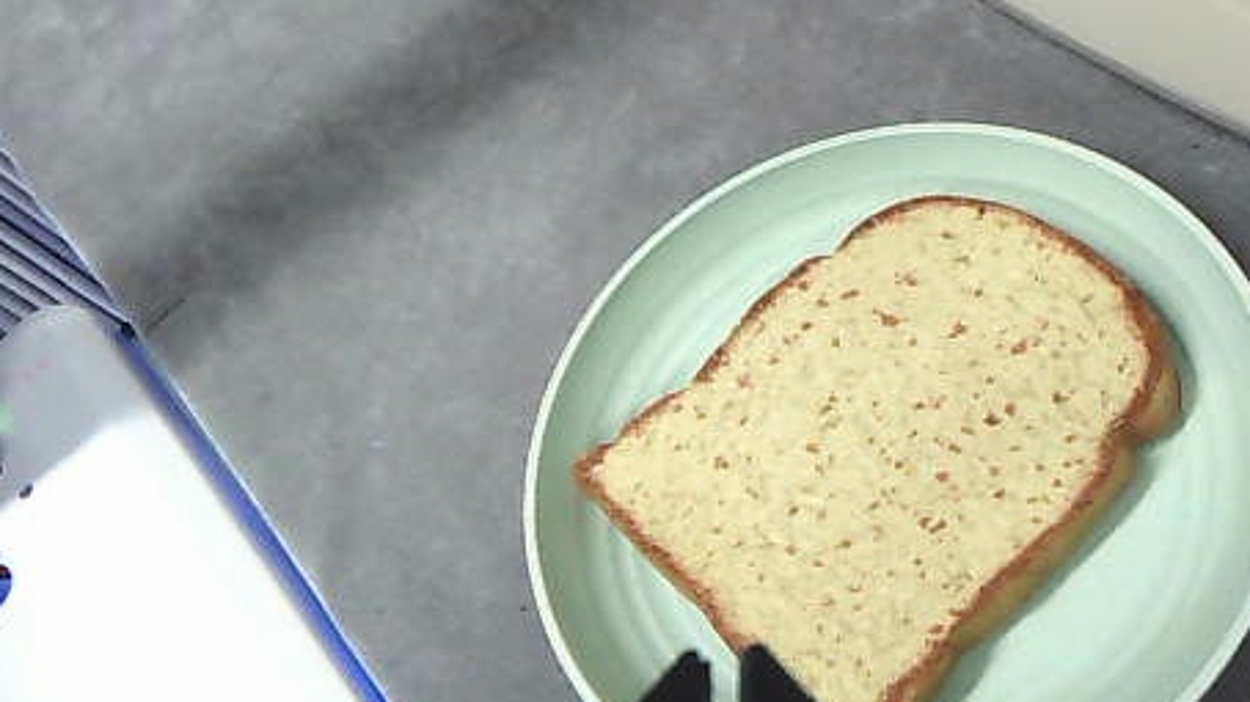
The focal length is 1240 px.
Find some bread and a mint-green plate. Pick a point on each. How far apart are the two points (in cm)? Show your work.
Bread: at (912, 425), depth ≈ 32.1 cm
Mint-green plate: at (1127, 637), depth ≈ 30.2 cm
Gap across the image ≈ 7.0 cm
Depth gap = 32.1 - 30.2 = 1.9 cm
Straight-line distance = sqrt(gap across the image^2 + depth gap^2) = sqrt(7.0^2 + 1.9^2) = 7.3 cm
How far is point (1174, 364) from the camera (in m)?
0.314
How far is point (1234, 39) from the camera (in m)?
0.306
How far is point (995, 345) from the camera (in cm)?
32.3
